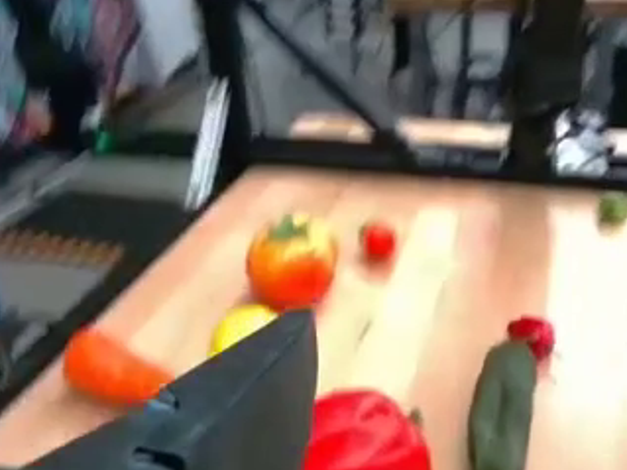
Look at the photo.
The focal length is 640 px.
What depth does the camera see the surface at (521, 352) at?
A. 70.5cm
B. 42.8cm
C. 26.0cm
B
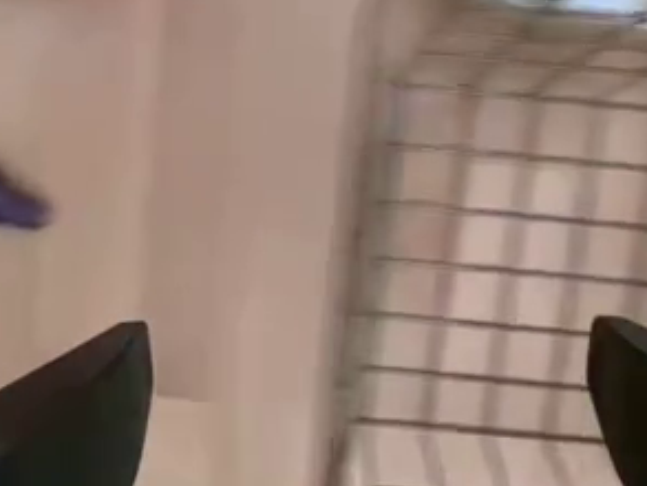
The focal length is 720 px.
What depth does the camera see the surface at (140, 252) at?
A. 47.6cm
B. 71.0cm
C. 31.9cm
C
